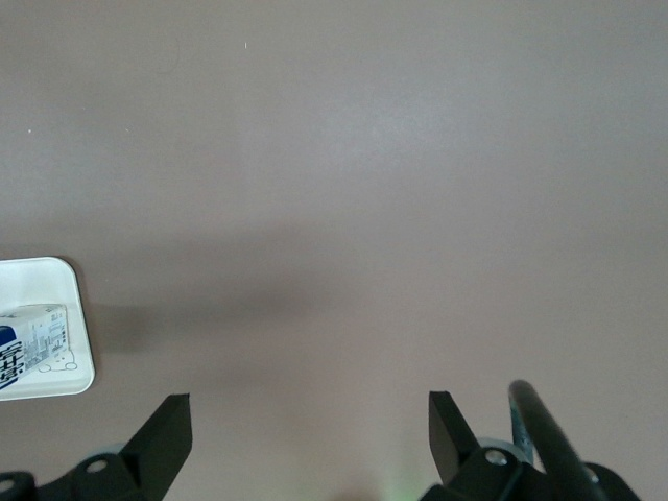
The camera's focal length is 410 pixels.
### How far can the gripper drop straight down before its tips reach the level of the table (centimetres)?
44.7 cm

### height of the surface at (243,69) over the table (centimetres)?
0.0 cm

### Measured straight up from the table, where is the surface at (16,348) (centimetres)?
11.6 cm

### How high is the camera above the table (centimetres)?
59.7 cm

